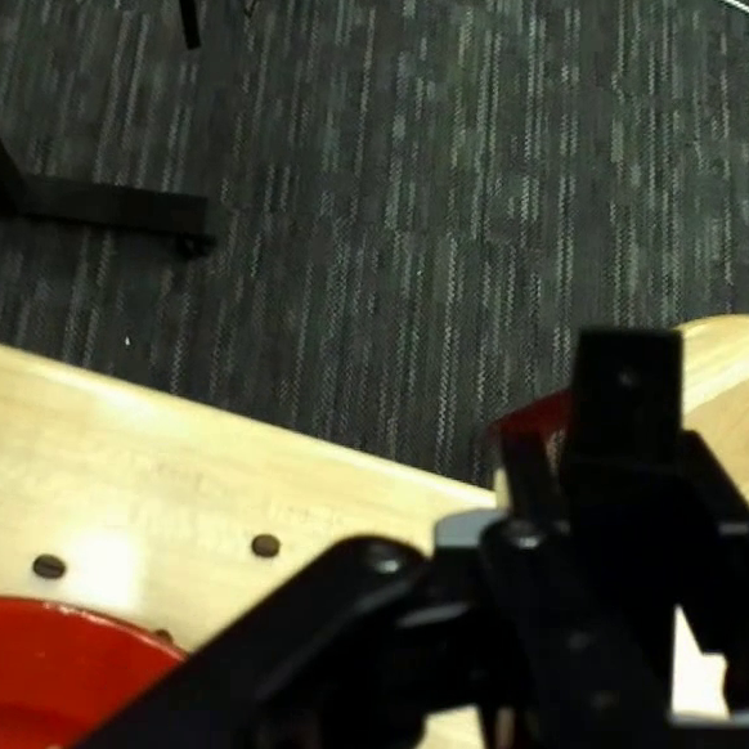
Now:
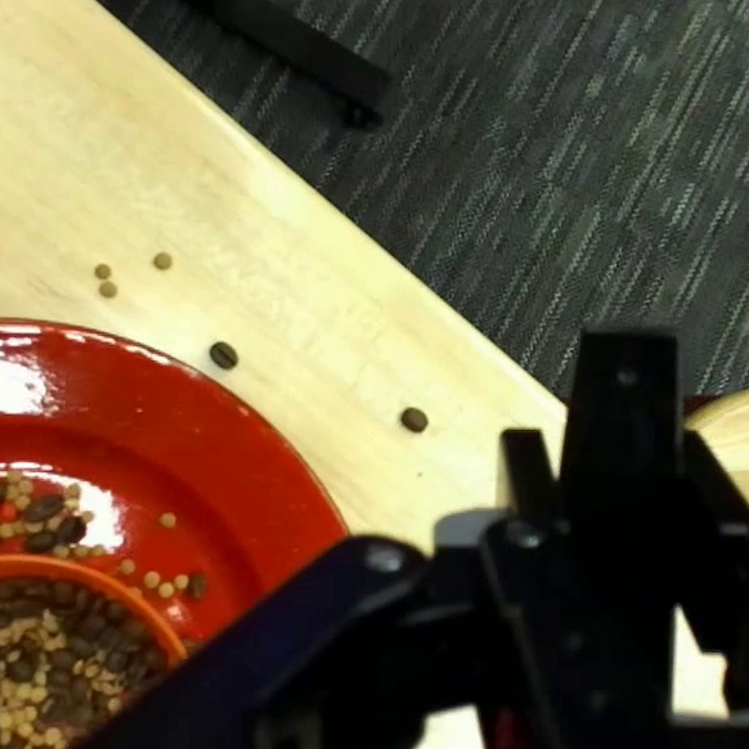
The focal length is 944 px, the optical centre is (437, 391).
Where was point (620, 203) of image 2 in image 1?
[469, 222]
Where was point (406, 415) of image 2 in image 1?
[255, 544]
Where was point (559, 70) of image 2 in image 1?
[359, 127]
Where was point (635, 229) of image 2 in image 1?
[492, 239]
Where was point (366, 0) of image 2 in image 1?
[155, 139]
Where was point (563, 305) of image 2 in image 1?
[456, 337]
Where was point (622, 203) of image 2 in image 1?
[470, 222]
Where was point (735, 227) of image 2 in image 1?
[582, 198]
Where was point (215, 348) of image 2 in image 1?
[37, 563]
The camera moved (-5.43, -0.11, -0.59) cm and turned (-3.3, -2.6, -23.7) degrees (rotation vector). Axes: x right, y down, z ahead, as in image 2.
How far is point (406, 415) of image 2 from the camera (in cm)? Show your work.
In image 1: (255, 544)
Lens distortion: small
With the camera's turn undone = (255, 544) rotated by (3.3, 2.6, 23.7) degrees = (264, 413)
Disparity in x = 264 - 406 = -142 px
Pixels from centre = 264 - 437 = -173 px
Depth = (focal length * move right - pixels from centre * move ahead) / disparity = (944 * (-5.43) - (-173) * (-0.59)) / (-142) = (-5125.92 - 102.07) / (-142) = -5227.99 / (-142) = 36.8 cm
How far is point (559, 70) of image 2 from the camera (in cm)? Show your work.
In image 1: (359, 127)
Lens distortion: small
With the camera's turn undone = (359, 127) rotated by (3.3, 2.6, 23.7) degrees = (526, 68)
Disparity in x = 526 - 559 = -33 px
Pixels from centre = 526 - 437 = 89 px
Depth = (focal length * move right - pixels from centre * move ahead) / disparity = (944 * (-5.43) - 89 * (-0.59)) / (-33) = (-5125.92 - (-52.51)) / (-33) = -5073.41 / (-33) = 153.7 cm
